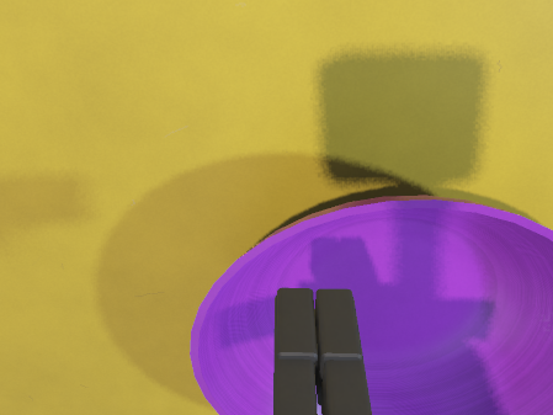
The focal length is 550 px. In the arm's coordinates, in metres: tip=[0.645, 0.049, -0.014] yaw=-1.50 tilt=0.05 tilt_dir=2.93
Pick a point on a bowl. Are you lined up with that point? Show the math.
Bowl: at (427, 318)
Spot straight below the gripper: (309, 227)
Gap right in the image ≈ 0.055 m
Gap up in the image ≈ -0.075 m
Image right, in the arm's axes = (cos(yaw), sin(yaw)) = (cos(-1.50), sin(-1.50)) = (0.071, -0.997)
Image up, in the arm's axes = (-sin(yaw), cos(yaw)) = (0.997, 0.071)
Move = gap right × image right + gap up × image up = 0.055 × (0.071, -0.997) + (-0.075) × (0.997, 0.071) = (-0.071, -0.060) m
New position = tip + move = (0.645, 0.049) + (-0.071, -0.060) = (0.574, -0.011) m
Distance to move = √((-0.071)² + (-0.060)²) = 0.093 m
Lined up (within 0.02 m)? 0.093 ≥ 0.02, so no
